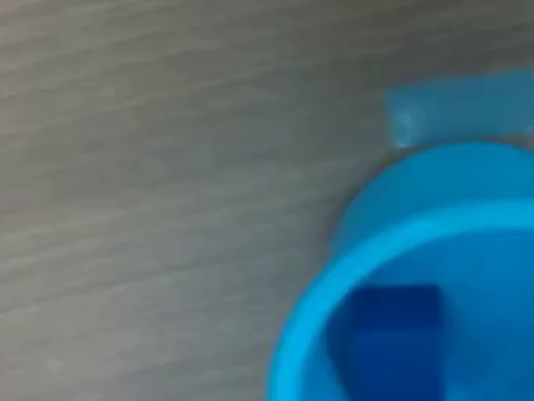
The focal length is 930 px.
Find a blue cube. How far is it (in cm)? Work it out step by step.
Location: (387, 331)
Edge pixels: (332, 350), (442, 347)
Size in pixels = √((442 − 332)² + (350 − 347)²) = 110 px
True size ≈ 3.1 cm
Distance = focal length × true size ÷ size in pixels = 930 × 3.1 ÷ 110 = 26.2 cm
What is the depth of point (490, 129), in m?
0.26
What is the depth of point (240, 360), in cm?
28.7
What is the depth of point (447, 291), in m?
0.27
